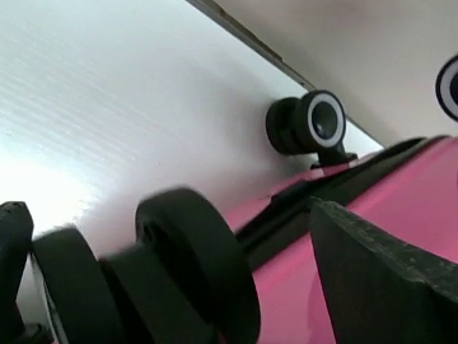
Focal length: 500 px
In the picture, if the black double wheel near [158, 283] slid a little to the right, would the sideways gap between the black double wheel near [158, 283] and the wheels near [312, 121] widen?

no

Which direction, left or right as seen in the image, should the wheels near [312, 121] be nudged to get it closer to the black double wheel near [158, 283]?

left

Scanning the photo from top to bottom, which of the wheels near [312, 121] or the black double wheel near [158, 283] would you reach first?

the wheels

